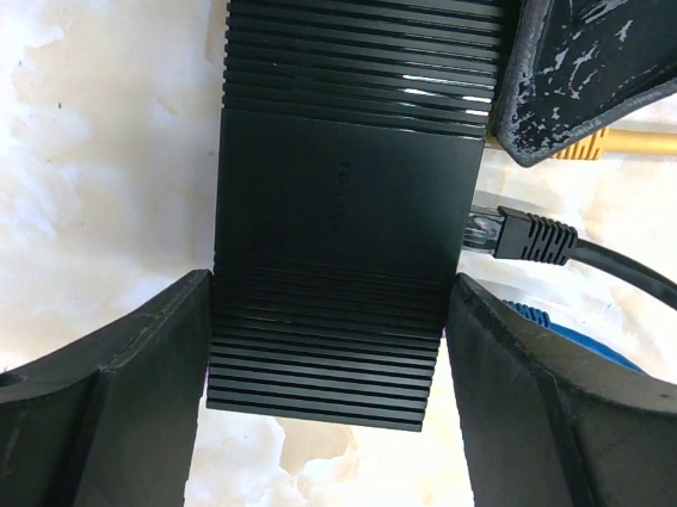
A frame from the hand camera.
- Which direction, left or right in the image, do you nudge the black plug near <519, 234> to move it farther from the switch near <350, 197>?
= right
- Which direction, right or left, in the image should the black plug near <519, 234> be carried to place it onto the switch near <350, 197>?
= left
